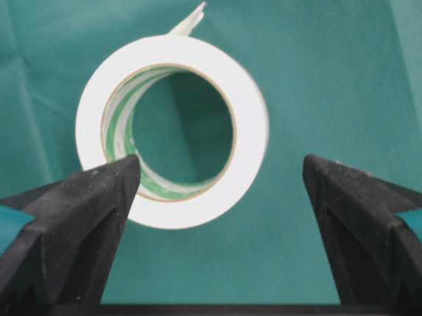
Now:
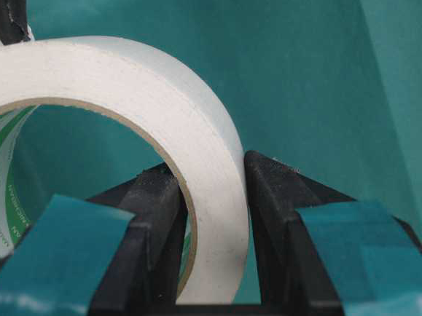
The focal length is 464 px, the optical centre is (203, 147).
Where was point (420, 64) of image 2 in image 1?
out of view
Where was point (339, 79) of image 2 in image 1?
[387, 95]
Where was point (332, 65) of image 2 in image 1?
[381, 80]
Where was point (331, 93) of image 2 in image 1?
[379, 109]
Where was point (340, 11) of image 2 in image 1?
[392, 26]
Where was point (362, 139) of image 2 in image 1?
[409, 158]
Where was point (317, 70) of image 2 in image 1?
[365, 84]
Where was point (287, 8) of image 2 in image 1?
[338, 20]
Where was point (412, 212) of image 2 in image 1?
out of view
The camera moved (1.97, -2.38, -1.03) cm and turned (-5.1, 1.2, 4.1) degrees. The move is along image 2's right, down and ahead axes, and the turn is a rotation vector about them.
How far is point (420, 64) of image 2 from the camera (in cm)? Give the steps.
In image 1: out of view, so can't triangulate
Depth by eye ≈ 30.5 cm
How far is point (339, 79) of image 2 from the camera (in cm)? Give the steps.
In image 1: (387, 95)
Lens distortion: small
With the camera's turn undone = (387, 95) rotated by (5.1, -1.2, -4.1) degrees = (373, 40)
Parallax in y = 40 - 79 = -39 px
Pixels from centre = 40 - 147 = -107 px
Depth = (focal length * move down - pixels from centre * move ahead) / parallax = (464 * (-2.38) - (-107) * (-1.03)) / (-39) = (-1104.32 - 110.21) / (-39) = -1214.53 / (-39) = 31.1 cm
